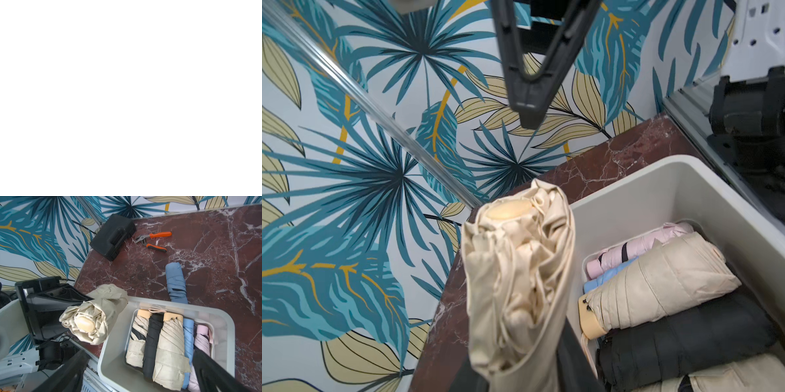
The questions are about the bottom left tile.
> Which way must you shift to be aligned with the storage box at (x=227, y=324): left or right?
right
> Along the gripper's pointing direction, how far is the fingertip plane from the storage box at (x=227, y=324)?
0.107 m
